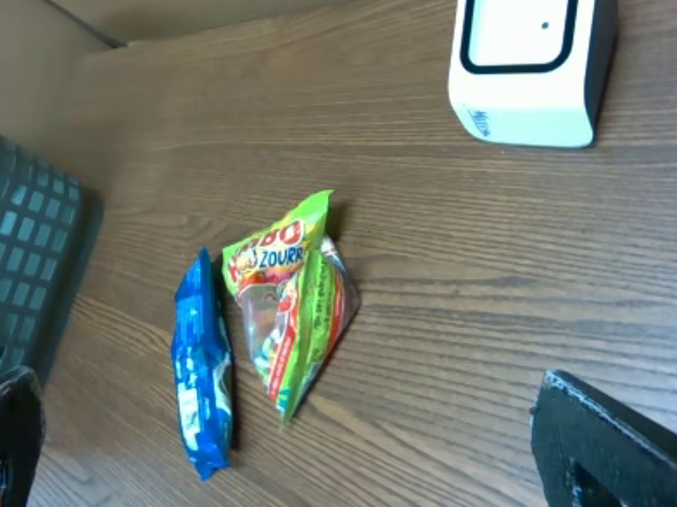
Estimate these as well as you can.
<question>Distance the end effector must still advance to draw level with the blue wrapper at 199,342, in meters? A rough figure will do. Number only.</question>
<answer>0.32</answer>
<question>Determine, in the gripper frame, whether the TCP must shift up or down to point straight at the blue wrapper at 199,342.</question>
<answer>down</answer>
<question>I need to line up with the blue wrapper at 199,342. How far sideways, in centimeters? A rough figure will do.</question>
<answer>8 left</answer>
